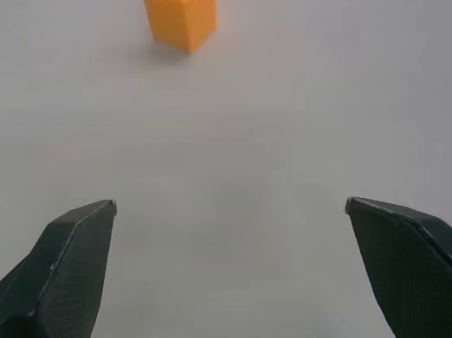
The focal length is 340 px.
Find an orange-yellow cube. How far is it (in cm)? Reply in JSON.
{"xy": [179, 8], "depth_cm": 18.9}
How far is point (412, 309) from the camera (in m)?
0.070
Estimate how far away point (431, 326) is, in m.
0.065
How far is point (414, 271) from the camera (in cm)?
7.0
